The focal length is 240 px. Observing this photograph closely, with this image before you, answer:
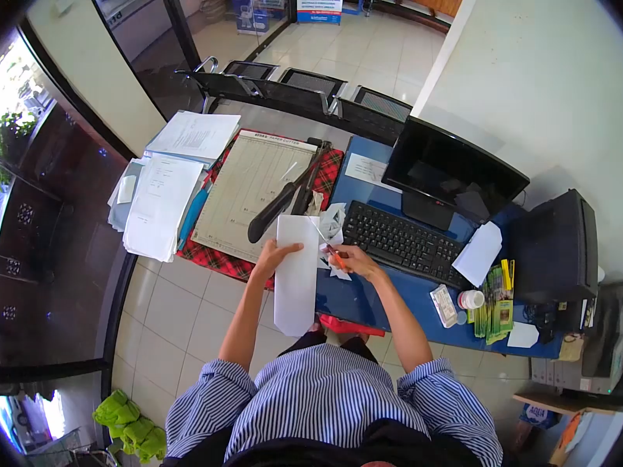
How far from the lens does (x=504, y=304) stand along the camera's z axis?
554 mm

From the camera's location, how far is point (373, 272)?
19.62 inches

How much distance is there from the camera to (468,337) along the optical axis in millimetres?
607

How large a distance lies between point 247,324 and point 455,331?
61.9cm

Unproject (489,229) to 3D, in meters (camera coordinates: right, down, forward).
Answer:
(0.610, -0.015, 0.657)

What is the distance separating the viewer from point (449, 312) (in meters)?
0.604

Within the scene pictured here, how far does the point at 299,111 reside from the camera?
4.588ft

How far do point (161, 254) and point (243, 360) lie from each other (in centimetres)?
43.5

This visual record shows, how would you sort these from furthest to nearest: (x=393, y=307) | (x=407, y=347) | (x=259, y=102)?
1. (x=259, y=102)
2. (x=393, y=307)
3. (x=407, y=347)

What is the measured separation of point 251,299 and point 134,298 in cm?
151.4

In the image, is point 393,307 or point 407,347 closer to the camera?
point 407,347

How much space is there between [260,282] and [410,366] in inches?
13.89

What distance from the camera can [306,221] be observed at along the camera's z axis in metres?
0.551

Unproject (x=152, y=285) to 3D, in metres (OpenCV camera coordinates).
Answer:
(-1.105, 0.354, 1.371)

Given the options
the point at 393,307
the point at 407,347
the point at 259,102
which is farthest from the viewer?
the point at 259,102

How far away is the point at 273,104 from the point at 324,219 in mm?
1122

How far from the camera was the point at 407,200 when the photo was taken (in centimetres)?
71.4

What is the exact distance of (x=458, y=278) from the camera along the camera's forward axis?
2.099ft

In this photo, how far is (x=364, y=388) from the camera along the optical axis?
1.279 feet

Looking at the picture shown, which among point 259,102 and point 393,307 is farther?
point 259,102

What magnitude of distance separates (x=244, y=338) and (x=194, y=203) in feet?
1.506

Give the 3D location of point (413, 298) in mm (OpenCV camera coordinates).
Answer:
(296, 190, 636)
